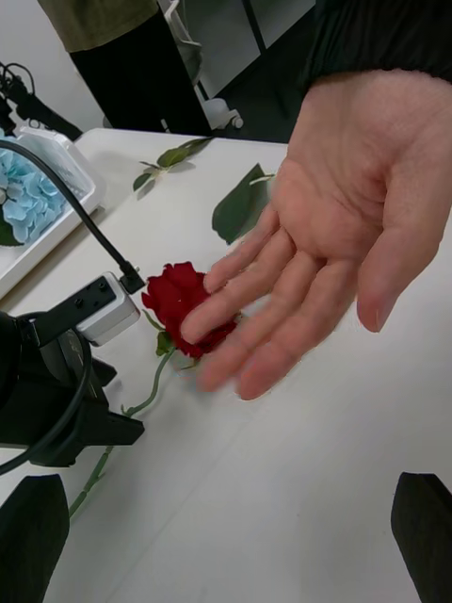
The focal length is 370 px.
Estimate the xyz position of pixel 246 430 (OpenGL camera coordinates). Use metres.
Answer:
(0.019, -0.098, -0.284)

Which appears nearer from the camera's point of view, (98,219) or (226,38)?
(98,219)

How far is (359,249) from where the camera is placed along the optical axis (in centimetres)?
17.5

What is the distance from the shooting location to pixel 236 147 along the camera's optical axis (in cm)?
54.7

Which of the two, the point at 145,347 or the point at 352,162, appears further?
the point at 145,347

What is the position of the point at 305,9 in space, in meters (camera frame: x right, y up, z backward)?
(0.598, 2.082, -2.600)

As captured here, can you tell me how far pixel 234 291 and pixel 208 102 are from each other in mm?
2439

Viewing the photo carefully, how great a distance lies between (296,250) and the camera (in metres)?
0.208

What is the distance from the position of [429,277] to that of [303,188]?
0.522 ft

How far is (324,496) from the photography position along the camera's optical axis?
9.20 inches

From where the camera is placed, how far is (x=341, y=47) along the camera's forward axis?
0.154m

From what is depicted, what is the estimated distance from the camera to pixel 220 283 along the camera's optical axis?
22.5 centimetres

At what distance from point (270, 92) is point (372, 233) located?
2.461 meters

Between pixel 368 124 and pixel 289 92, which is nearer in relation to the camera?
pixel 368 124

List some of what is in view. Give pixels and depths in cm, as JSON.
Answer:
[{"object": "red flower", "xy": [184, 298], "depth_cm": 30.5}]

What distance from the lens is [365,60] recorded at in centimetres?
14.8

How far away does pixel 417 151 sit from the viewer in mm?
136

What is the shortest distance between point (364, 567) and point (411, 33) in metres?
0.257
